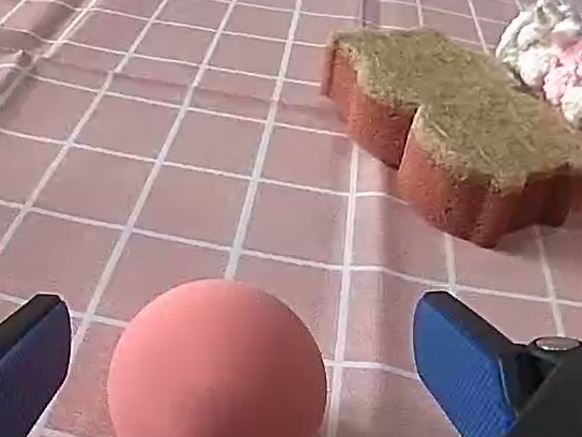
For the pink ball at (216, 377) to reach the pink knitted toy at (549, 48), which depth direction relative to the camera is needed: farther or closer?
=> Farther.
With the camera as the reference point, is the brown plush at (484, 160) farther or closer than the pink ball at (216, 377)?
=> Farther.
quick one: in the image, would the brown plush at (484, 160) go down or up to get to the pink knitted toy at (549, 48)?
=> Up.
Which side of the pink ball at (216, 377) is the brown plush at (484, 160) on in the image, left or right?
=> Right.
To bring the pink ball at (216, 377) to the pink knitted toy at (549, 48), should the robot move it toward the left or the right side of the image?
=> Right.
